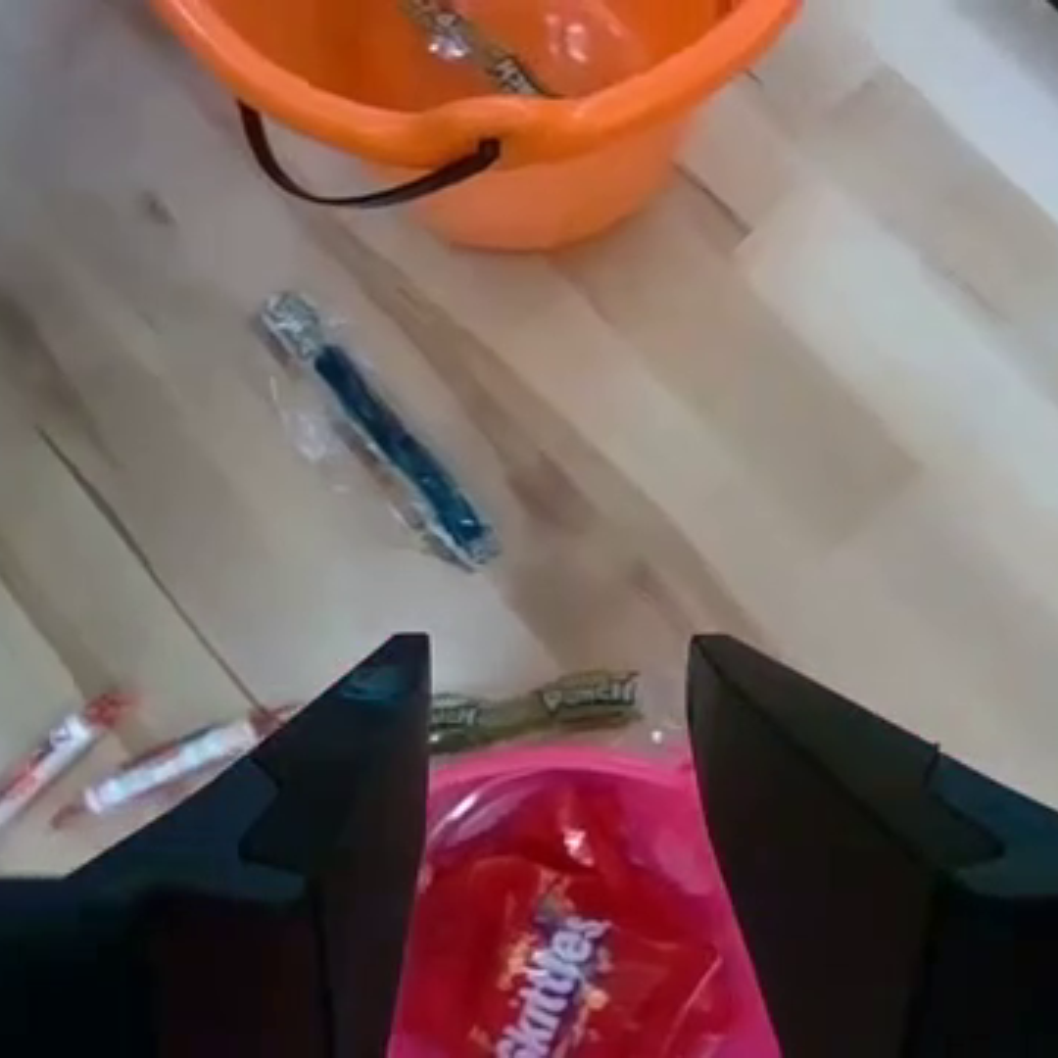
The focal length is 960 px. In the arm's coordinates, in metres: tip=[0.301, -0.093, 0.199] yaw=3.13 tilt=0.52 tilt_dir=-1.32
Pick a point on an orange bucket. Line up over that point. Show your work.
Orange bucket: pixel (501, 151)
Going straight down, the gripper lands at: (616, 670)
Error right in the image ≈ -0.019 m
Error up in the image ≈ 0.103 m
Image right, in the arm's axes = (cos(yaw), sin(yaw)) = (cos(3.13), sin(3.13)) = (-1.000, 0.012)
Image up, in the arm's axes = (-sin(yaw), cos(yaw)) = (-0.012, -1.000)
Move = error right × image right + error up × image up = -0.019 × (-1.000, 0.012) + 0.103 × (-0.012, -1.000) = (0.018, -0.103) m
Goal = tip + move = (0.301, -0.093) + (0.018, -0.103) = (0.319, -0.196) m
Length of the move = √(0.018² + (-0.103)²) = 0.105 m
Lined up to begin with (within 0.02 m)? 0.105 ≥ 0.02, so no
